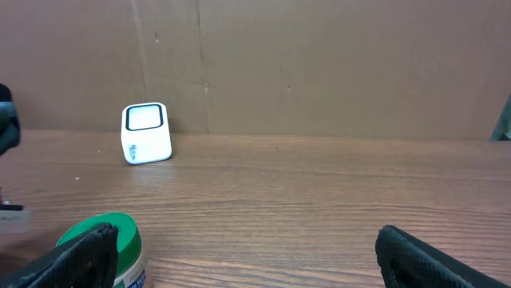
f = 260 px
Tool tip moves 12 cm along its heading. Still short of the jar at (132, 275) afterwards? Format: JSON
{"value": false}
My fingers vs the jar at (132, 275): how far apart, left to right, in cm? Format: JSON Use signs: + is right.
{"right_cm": -10.9}
